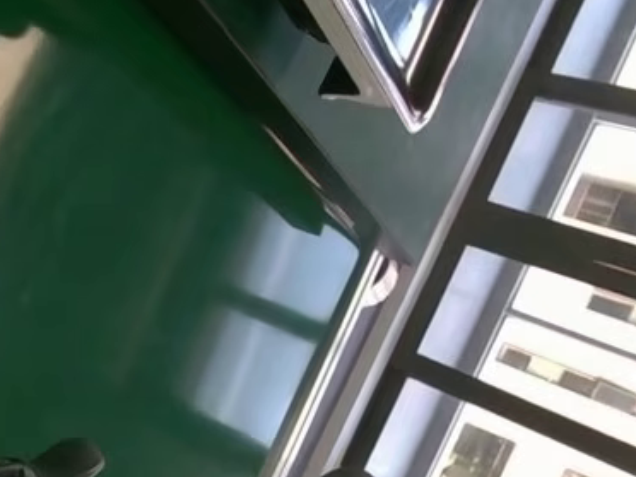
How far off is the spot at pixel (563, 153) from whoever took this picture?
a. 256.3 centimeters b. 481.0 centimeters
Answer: a. 256.3 centimeters
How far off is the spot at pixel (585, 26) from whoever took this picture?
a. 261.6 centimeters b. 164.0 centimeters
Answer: a. 261.6 centimeters
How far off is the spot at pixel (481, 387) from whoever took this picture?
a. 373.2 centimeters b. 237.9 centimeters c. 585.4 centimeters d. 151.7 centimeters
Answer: b. 237.9 centimeters
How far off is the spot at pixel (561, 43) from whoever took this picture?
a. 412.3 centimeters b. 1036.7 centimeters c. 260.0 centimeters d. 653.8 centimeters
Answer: c. 260.0 centimeters
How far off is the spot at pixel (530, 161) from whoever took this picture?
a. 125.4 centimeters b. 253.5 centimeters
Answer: b. 253.5 centimeters
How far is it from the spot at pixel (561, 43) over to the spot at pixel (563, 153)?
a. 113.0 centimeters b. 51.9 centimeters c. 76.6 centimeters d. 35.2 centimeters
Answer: d. 35.2 centimeters
